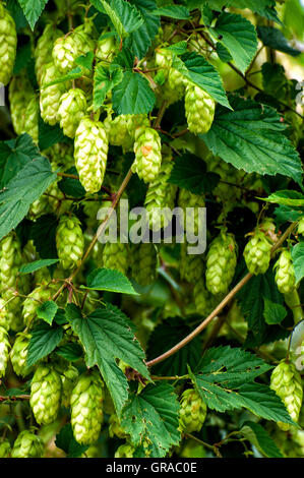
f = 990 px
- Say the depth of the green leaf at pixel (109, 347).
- 0.596 metres.
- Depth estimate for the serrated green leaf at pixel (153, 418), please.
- 0.605 metres.
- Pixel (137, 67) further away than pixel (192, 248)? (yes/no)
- No.
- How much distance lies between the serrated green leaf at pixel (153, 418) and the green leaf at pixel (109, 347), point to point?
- 0.052 metres.
